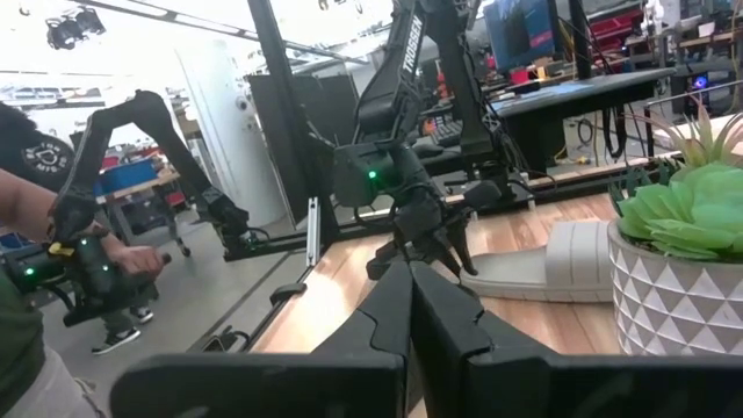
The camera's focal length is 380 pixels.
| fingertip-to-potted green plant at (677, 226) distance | 0.185 m |
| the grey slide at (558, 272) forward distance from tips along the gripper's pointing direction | 0.259 m |
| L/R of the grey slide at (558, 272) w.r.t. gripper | right |
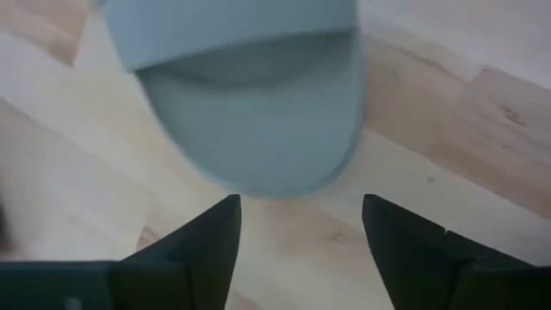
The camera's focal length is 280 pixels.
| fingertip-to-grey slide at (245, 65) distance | 0.063 m |
